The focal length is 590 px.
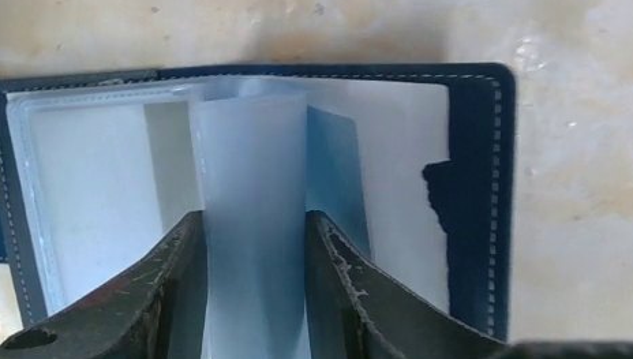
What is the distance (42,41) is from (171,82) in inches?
1.79

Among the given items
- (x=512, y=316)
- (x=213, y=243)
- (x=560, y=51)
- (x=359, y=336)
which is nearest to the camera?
(x=359, y=336)

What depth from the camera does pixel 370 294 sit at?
9.3 cm

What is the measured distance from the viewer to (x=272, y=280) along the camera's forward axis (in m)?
0.15

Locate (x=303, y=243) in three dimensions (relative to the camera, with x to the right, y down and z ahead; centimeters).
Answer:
(-0.3, 1.6, 14.6)

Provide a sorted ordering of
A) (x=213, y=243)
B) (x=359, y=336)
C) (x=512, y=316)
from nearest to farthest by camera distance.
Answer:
(x=359, y=336) < (x=213, y=243) < (x=512, y=316)

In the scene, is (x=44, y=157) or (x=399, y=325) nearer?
(x=399, y=325)

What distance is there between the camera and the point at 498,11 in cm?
16.3

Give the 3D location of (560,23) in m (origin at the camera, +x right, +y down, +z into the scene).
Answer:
(0.066, -0.042, 0.163)

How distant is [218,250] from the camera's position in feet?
0.47

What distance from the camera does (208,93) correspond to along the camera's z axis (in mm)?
159

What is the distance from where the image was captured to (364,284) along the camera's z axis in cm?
9.8

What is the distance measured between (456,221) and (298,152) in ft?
0.18

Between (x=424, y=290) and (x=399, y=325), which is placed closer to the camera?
(x=399, y=325)

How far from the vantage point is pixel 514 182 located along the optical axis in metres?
0.18

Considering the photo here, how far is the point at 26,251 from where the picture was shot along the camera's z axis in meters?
0.18

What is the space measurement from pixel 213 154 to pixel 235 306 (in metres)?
0.04

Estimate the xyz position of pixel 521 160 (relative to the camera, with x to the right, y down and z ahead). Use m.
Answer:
(0.059, -0.006, 0.176)

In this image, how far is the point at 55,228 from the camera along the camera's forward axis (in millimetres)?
176

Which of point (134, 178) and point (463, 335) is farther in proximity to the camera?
point (134, 178)

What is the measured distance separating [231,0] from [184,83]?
0.03m

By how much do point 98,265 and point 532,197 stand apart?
0.431 feet

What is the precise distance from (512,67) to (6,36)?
0.15 metres
